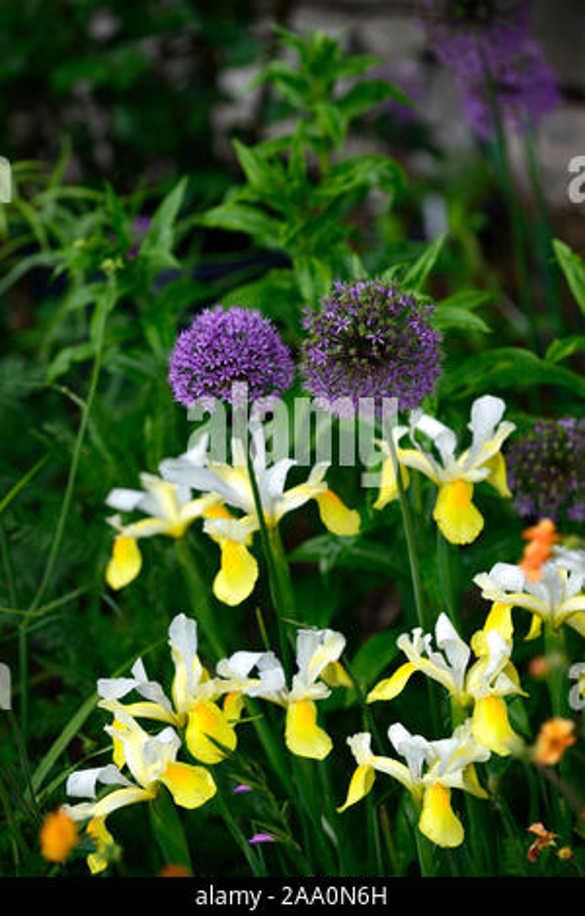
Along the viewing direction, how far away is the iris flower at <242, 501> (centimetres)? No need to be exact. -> 95 centimetres
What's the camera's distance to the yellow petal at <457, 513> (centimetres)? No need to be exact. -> 92 centimetres
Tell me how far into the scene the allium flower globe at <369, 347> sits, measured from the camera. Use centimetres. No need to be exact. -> 89 centimetres
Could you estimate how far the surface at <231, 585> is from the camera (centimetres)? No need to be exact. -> 92 centimetres
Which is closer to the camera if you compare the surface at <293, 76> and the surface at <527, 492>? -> The surface at <527, 492>
